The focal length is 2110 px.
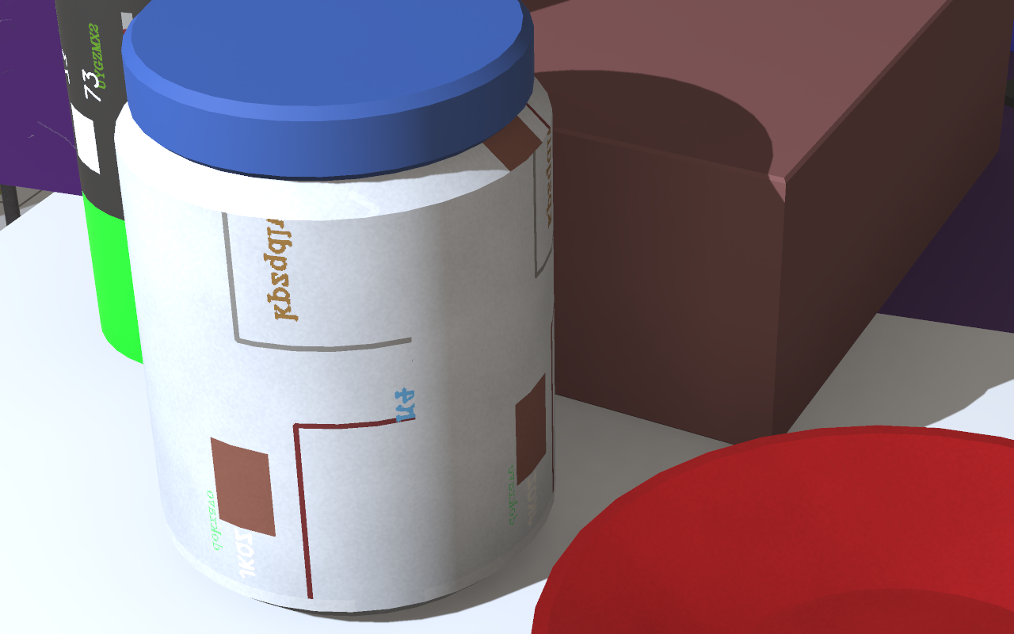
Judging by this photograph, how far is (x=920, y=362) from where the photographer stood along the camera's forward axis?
1.670 feet

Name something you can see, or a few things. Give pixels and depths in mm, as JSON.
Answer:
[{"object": "box", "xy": [750, 188], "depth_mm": 444}]

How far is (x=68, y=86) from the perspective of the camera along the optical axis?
492 millimetres

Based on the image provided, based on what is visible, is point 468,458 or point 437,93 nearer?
point 437,93

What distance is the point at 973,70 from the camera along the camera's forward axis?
0.555 metres

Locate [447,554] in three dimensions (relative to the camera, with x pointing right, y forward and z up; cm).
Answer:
(-1.2, 42.2, -4.8)

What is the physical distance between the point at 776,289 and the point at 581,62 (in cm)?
7.7

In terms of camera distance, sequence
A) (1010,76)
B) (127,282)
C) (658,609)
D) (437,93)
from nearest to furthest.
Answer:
(437,93), (658,609), (127,282), (1010,76)

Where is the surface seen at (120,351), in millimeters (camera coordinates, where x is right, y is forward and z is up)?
(-95, 519, -9)

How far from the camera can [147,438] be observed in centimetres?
48.8

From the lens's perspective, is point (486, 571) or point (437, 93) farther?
point (486, 571)

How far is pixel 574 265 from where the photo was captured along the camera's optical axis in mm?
477

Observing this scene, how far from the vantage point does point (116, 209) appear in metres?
0.494

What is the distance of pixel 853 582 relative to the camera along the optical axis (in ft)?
1.411

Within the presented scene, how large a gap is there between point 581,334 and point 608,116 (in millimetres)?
52

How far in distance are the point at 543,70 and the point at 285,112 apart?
0.421ft

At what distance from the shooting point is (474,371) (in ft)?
1.328

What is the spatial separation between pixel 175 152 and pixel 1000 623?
0.611 feet
